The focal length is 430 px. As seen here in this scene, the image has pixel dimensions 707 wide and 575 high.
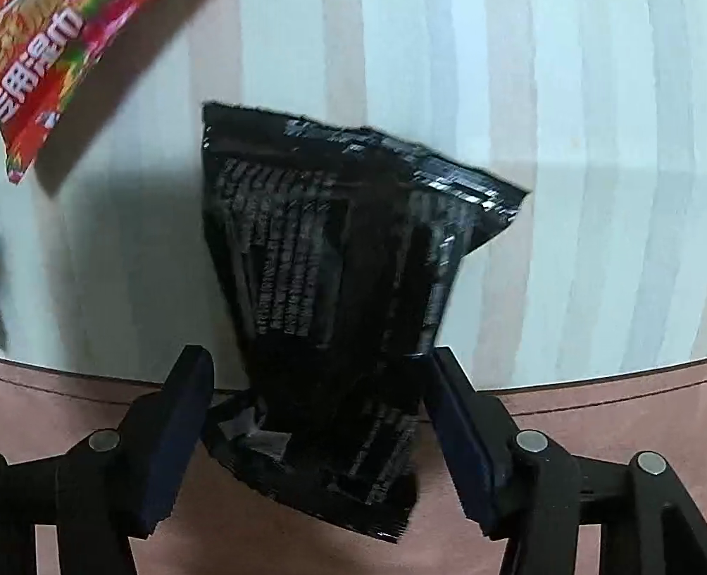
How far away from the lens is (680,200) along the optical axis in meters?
0.112

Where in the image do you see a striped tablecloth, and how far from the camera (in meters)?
(565, 46), 0.097 meters

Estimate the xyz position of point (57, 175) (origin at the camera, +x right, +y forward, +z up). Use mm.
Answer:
(-90, 107, 33)

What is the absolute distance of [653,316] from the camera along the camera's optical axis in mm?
125

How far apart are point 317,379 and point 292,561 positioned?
11.0 centimetres

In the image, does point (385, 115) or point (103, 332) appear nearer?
point (385, 115)

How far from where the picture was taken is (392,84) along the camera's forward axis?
0.334ft

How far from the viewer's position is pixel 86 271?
11.9cm

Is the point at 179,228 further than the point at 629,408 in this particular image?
No

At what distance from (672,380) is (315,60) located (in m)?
0.171

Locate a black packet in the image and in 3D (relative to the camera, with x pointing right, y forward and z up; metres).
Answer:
(340,293), at (-0.003, 0.109, -0.002)

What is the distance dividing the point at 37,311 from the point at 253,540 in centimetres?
12.7

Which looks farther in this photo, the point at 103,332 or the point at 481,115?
the point at 103,332

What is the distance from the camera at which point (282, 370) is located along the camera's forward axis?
11.9 cm

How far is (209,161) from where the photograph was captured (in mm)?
103

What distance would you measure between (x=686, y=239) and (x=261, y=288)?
5.51 inches

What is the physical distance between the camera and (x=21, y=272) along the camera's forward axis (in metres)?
0.118

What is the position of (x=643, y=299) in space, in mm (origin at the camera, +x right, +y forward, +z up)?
(99, 123, -6)

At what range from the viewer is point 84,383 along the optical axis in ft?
0.437
